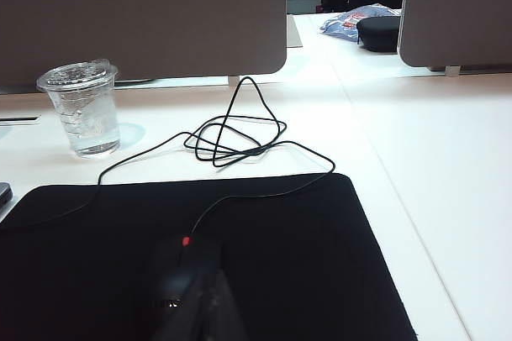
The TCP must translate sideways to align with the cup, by 8 in left.
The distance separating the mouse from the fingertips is 8 in.
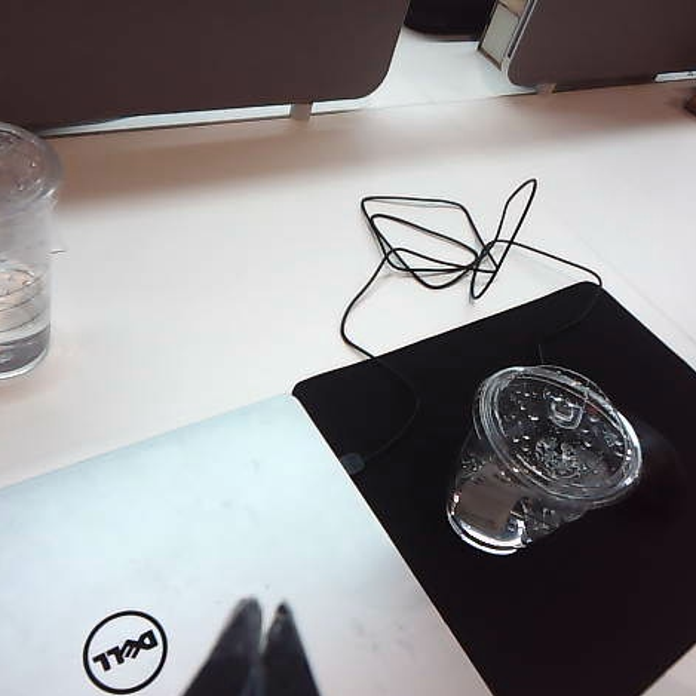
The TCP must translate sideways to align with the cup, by 5 in right.
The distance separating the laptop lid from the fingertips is 12 in.
